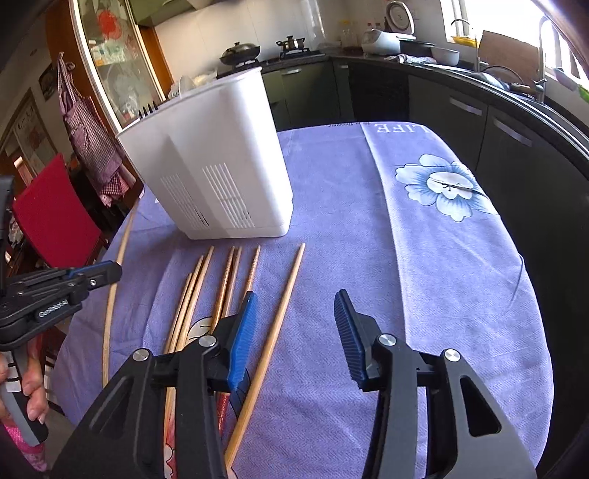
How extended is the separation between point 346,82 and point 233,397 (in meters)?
1.585

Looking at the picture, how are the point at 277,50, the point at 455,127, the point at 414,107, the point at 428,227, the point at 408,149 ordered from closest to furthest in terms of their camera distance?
the point at 428,227 → the point at 408,149 → the point at 455,127 → the point at 414,107 → the point at 277,50

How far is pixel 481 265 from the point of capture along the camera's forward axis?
157 millimetres

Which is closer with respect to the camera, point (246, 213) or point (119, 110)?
point (246, 213)

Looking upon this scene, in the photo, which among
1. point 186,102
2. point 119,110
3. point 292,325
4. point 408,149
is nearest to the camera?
point 186,102

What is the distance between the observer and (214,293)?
0.674ft

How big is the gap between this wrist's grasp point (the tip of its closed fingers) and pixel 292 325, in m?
0.050

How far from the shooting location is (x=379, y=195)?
0.244 meters

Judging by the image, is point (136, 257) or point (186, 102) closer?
point (186, 102)

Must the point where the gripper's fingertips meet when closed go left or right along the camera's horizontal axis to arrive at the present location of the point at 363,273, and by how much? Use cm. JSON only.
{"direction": "right", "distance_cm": 5.9}

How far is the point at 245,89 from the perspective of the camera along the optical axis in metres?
0.125

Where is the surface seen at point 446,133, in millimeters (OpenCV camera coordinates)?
(522, -371, 573)

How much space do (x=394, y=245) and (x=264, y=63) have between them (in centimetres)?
179.0

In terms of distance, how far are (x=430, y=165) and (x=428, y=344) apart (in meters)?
0.244

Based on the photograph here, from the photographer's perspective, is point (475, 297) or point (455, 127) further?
point (455, 127)

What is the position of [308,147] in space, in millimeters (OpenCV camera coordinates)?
(26, -159, 354)

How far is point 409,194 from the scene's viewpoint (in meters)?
0.235

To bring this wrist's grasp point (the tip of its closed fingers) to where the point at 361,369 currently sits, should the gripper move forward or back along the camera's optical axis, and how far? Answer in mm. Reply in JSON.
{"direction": "back", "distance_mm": 62}

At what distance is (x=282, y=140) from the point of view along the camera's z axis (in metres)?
0.396

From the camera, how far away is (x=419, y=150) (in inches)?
11.58

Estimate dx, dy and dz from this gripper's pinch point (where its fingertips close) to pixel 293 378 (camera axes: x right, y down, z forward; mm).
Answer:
(0, 61, 13)

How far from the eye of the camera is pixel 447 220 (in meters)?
0.199

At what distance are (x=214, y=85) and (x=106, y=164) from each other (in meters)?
1.239

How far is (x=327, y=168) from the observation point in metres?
0.301

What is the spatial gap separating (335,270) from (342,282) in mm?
14

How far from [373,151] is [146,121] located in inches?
11.78

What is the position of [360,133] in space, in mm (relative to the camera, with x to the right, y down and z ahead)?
(121, -196, 359)
